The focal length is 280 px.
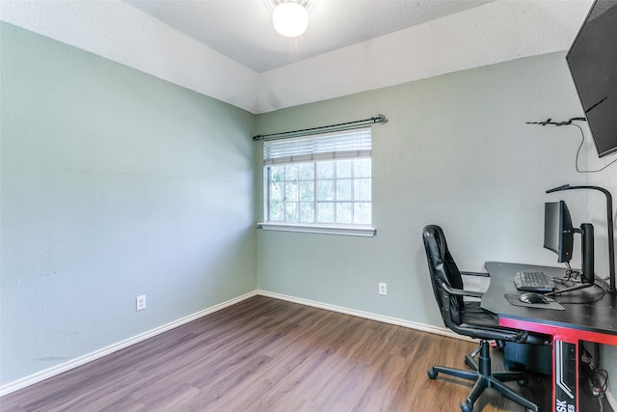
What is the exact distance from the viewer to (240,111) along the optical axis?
134 inches

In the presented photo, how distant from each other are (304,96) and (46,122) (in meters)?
2.28

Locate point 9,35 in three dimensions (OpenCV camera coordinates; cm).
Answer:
(-192, -109, 177)

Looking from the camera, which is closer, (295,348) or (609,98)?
(609,98)

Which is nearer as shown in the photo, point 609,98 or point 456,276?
point 609,98

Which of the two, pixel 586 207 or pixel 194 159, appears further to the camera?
pixel 194 159

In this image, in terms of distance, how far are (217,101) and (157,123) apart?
0.77 m

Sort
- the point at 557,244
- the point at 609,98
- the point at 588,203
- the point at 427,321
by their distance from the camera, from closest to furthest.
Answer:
the point at 609,98
the point at 557,244
the point at 588,203
the point at 427,321

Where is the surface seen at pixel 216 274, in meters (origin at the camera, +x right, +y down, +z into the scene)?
(-1.04, 0.78, 3.13)

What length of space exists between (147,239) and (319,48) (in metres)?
2.40

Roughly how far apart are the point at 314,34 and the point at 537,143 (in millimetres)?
2031

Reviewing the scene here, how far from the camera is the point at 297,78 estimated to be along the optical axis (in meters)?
3.04

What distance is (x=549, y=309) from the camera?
128 cm

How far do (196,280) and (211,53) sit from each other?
2301 millimetres

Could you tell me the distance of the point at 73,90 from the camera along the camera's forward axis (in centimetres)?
205

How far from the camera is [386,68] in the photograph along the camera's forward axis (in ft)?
8.63

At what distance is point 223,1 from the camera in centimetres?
204

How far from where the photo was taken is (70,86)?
2041 mm

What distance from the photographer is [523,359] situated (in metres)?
1.92

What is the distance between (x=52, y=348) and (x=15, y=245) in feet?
2.53

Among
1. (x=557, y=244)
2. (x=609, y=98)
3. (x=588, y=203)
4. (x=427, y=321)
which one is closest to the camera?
(x=609, y=98)

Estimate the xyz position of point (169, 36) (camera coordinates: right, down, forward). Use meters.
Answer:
(-1.20, -1.46, 2.38)

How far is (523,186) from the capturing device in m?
2.22
